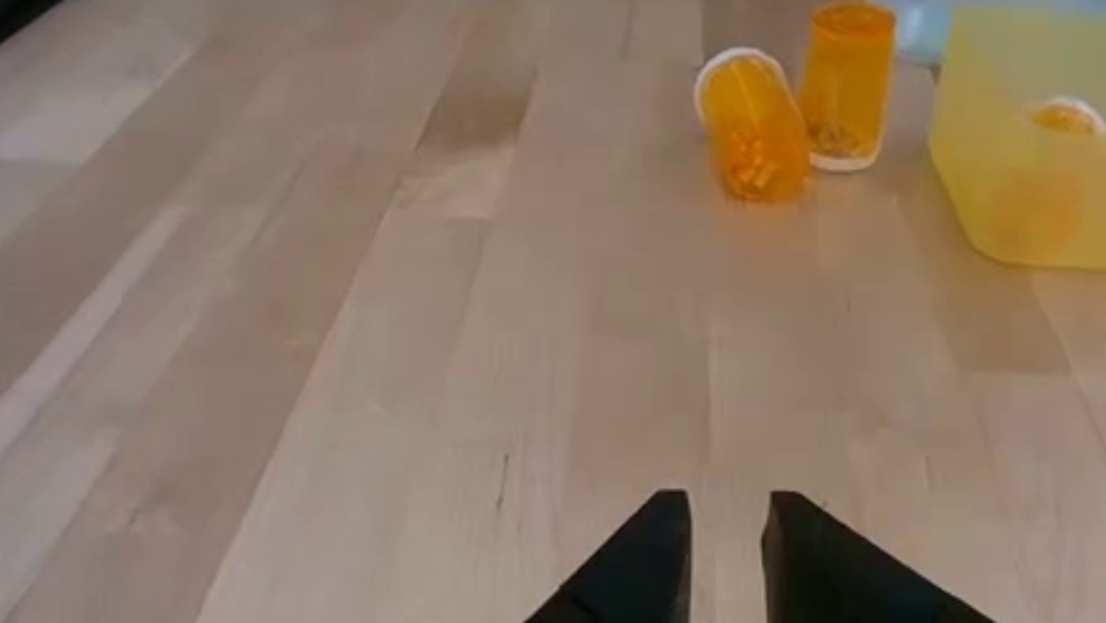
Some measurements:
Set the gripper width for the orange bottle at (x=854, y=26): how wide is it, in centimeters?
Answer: 4.0 centimeters
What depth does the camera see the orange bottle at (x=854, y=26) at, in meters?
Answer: 0.378 meters
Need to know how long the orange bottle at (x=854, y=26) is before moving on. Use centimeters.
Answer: 7.9 centimeters
